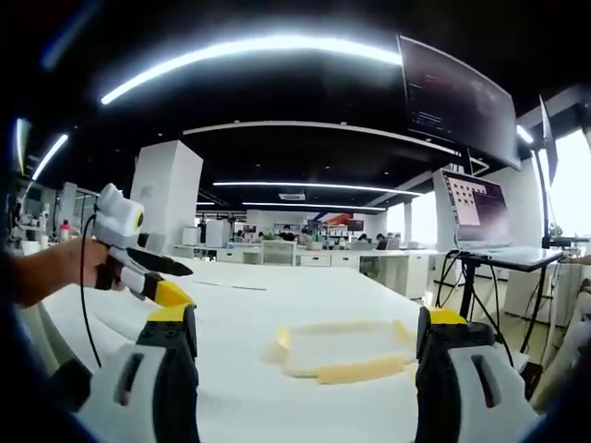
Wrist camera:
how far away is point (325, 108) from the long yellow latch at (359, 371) It's about 2.87 m.
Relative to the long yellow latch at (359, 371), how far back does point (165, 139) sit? Close to 2.47 m.
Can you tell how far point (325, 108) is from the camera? Roughly 2.39 m.
